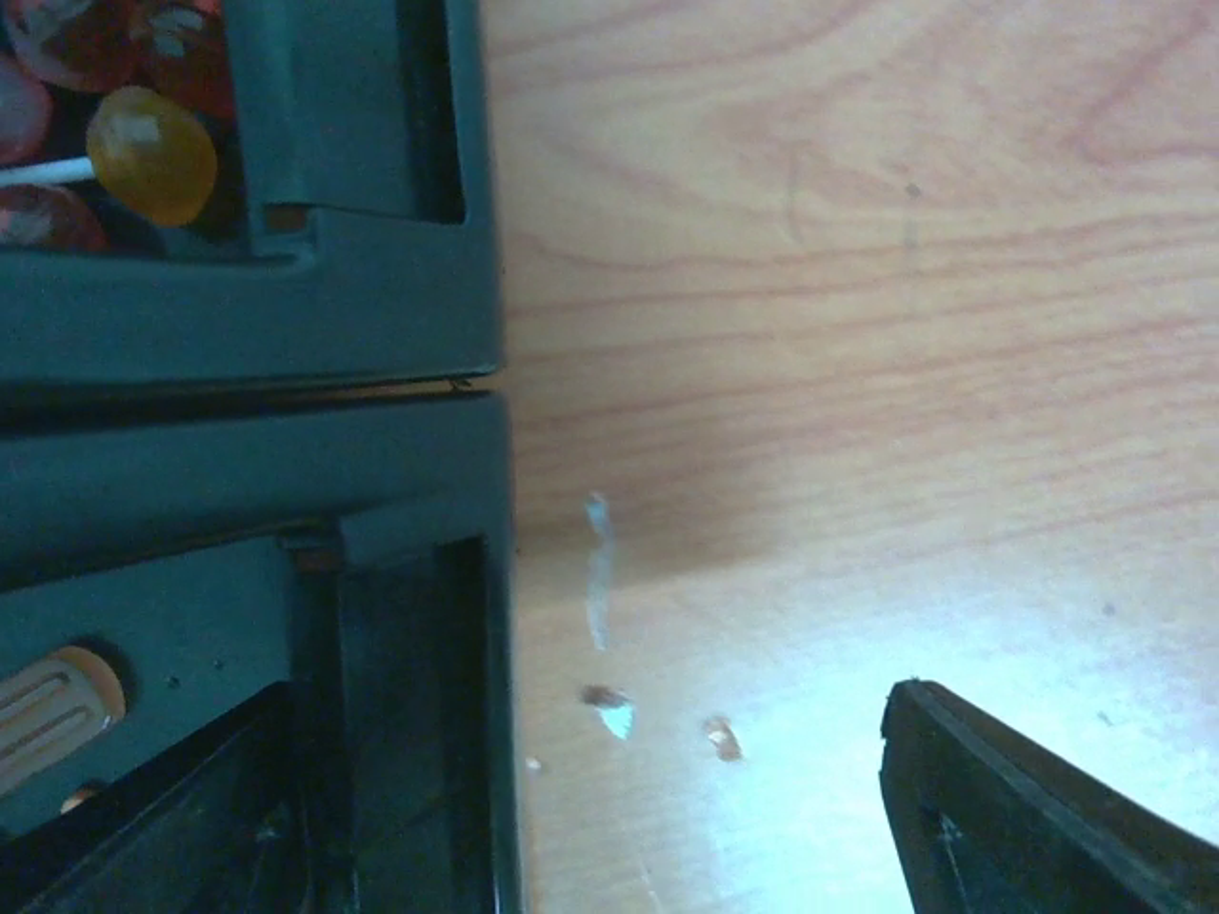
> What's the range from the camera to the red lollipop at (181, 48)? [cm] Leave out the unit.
9.1
